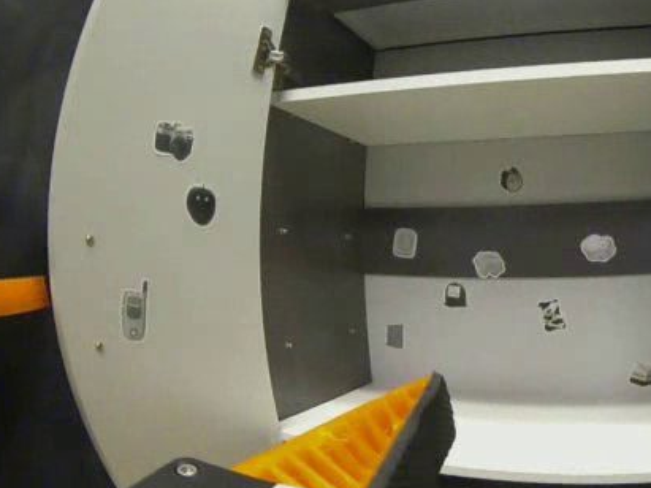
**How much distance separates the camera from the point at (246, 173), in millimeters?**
512mm.

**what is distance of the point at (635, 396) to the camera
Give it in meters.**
0.55m.

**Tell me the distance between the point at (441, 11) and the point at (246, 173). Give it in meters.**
0.31m.

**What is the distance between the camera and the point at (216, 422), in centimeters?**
47cm.

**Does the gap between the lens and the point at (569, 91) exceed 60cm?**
No.

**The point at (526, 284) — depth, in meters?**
0.62m.

